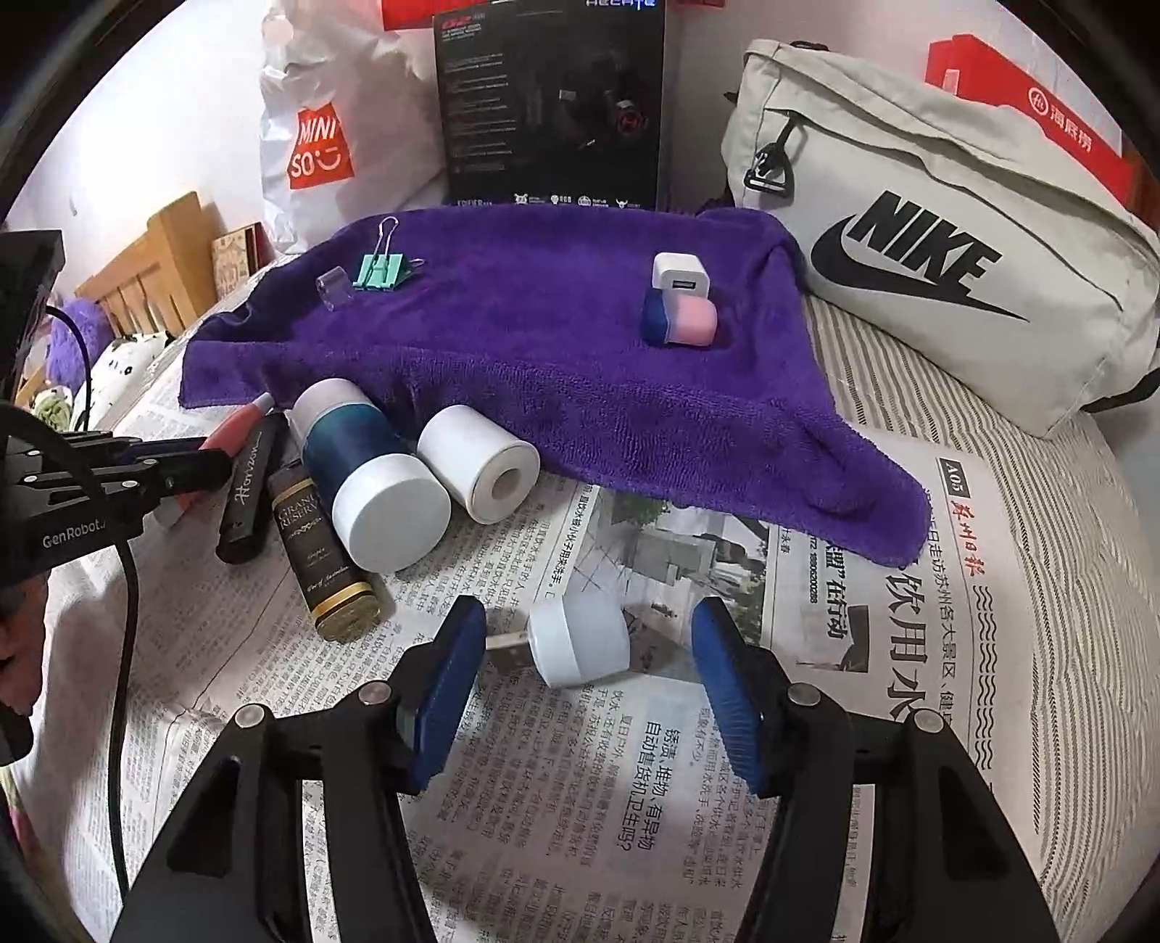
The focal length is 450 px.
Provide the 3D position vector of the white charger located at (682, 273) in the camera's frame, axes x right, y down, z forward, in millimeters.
(49, -115, 210)

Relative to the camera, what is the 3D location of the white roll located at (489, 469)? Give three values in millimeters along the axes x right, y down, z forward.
(-29, -7, 128)

